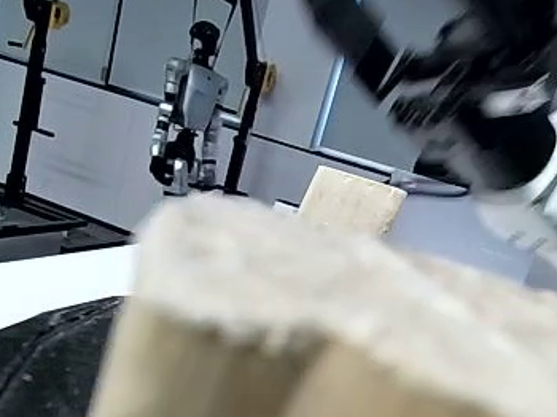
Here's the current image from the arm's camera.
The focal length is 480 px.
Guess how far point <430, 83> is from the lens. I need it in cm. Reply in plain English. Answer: Around 24.5cm.
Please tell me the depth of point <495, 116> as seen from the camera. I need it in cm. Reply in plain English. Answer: Looks like 23.7cm.
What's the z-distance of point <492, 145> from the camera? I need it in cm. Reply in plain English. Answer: Point <492, 145> sits about 24.4cm away.
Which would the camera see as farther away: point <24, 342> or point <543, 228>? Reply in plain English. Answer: I think point <543, 228>.
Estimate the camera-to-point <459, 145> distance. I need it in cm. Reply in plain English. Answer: The camera is 24.9cm from point <459, 145>.
